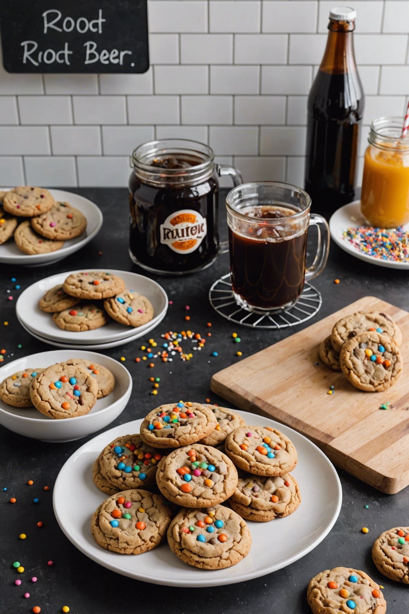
Can you estimate how wide the amber glass bottle actually is? I need it in millimeters. Answer: 67 mm
Estimate the real-world distance between the glass mason jar mug at <271, 245> and the chocolate chip cookie at <209, 537>. I need it in millimeters. Answer: 385 mm
Give your best guess for how wide the chocolate chip cookie at <209, 537> is. I need it in millimeters. Answer: 69 mm
is the glass mason jar mug at <271, 245> over 46 mm wide
Write 1 for yes and 0 for no. Answer: 1
Quick question, how long is the white plate with cookie at <161, 560>? I need it in millimeters. Answer: 237 mm
Compute the real length of the amber glass bottle. I need it in millimeters. Answer: 271 mm
